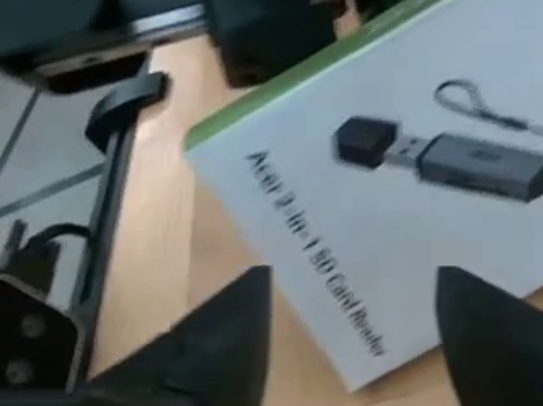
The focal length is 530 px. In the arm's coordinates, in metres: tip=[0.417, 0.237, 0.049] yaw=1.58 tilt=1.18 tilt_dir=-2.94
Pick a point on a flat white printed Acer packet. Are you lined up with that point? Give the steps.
Flat white printed Acer packet: pixel (494, 145)
Going straight down, the gripper lands at: (430, 396)
Error right in the image ≈ 0.035 m
Error up in the image ≈ 0.030 m
Image right, in the arm's axes = (cos(yaw), sin(yaw)) = (cos(1.58), sin(1.58)) = (-0.009, 1.000)
Image up, in the arm's axes = (-sin(yaw), cos(yaw)) = (-1.000, -0.009)
Move = error right × image right + error up × image up = 0.035 × (-0.009, 1.000) + 0.030 × (-1.000, -0.009) = (-0.030, 0.035) m
Target = tip + move = (0.417, 0.237) + (-0.030, 0.035) = (0.387, 0.272) m
Distance to move = √((-0.030)² + 0.035²) = 0.046 m
Lined up (within 0.02 m)? 0.046 ≥ 0.02, so no
